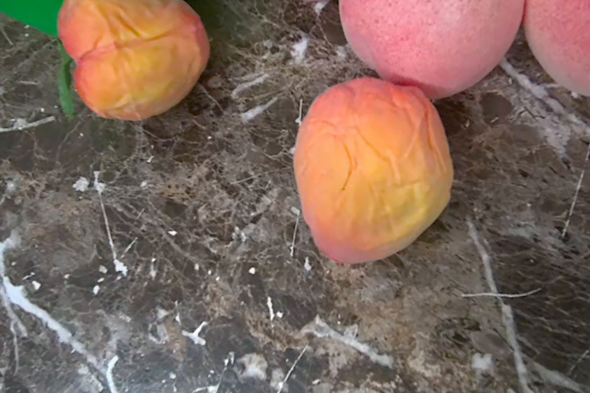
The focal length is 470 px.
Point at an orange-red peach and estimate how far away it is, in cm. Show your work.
Location: (372, 145)
Endpoints: (354, 80), (391, 254)
Size in pixels = √((391 − 354)² + (254 − 80)²) = 178 px
Real size ≈ 6.8 cm
Distance = focal length × real size / size in pixels = 470 × 6.8 / 178 = 18.0 cm
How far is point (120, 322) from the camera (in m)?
0.251
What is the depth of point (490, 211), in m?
0.230
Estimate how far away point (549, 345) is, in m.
0.211
